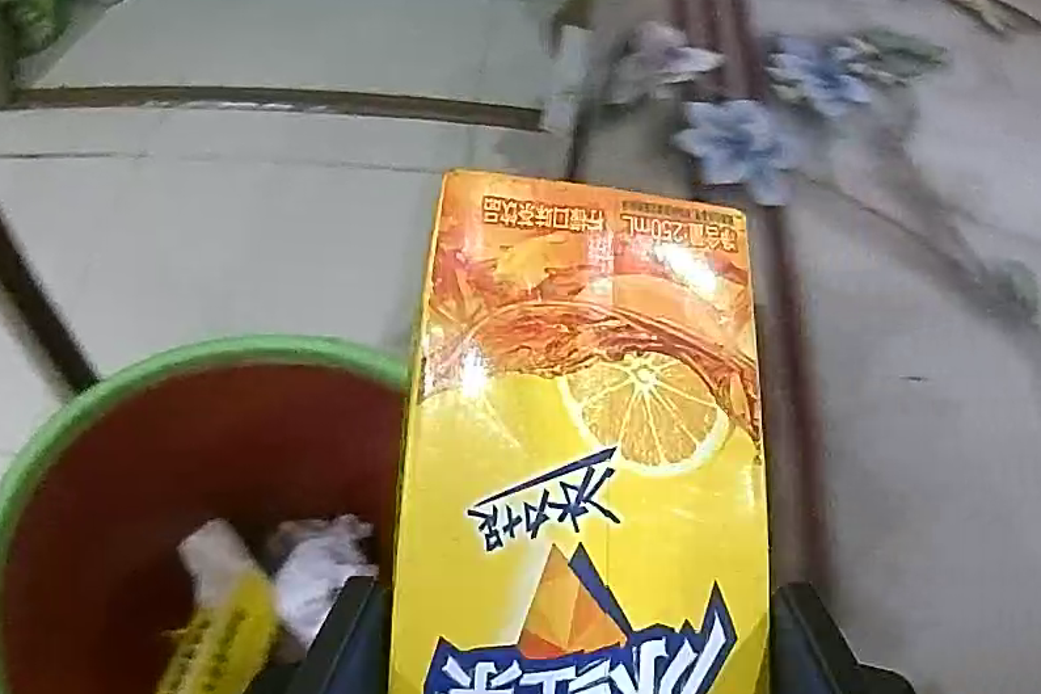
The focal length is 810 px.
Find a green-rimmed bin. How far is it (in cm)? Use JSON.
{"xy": [63, 462], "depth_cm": 29.6}
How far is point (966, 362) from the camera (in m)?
0.295
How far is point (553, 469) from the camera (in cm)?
11.8
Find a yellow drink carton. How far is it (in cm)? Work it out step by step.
Position in the image: (581, 591)
Endpoints: (392, 586), (767, 600)
Apparent size = √((767 − 392)² + (600 − 586)²) = 375 px
Real size ≈ 5.5 cm
Depth = focal length × real size ÷ apparent size = 810 × 5.5 ÷ 375 = 11.9 cm
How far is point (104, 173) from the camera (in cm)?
119.1
